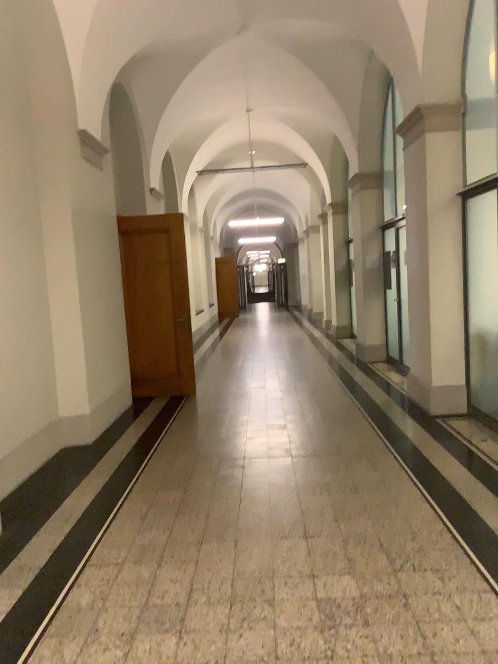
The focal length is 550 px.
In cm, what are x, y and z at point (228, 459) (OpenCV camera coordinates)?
(-18, 106, 453)

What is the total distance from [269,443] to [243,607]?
7.74 feet

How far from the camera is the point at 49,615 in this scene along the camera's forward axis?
254 cm

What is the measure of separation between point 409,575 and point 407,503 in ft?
2.84

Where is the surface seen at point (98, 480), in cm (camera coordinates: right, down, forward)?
(-116, 114, 422)

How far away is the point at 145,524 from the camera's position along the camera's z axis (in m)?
3.43

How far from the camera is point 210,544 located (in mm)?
3127

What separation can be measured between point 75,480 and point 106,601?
1.75 meters

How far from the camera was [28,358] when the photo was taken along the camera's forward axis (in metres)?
4.59

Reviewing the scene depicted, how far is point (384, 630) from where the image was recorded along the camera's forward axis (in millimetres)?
2305

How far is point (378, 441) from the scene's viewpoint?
4.81m

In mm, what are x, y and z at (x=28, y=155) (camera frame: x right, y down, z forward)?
(-1920, -1512, 4789)

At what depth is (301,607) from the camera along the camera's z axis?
8.18 ft

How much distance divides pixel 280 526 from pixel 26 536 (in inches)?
60.6

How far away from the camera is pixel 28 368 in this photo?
4574mm

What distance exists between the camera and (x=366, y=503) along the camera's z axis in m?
3.56
